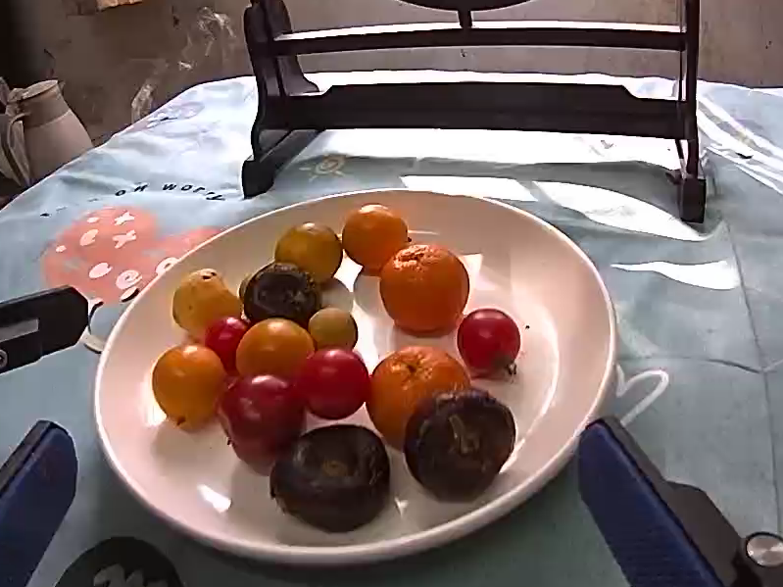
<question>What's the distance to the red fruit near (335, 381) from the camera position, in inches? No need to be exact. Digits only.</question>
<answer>9</answer>
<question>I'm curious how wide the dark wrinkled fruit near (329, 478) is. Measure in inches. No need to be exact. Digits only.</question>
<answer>2</answer>
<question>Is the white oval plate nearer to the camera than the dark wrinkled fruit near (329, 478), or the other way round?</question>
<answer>dark wrinkled fruit</answer>
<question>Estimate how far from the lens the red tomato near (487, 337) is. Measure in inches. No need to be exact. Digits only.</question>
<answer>10</answer>
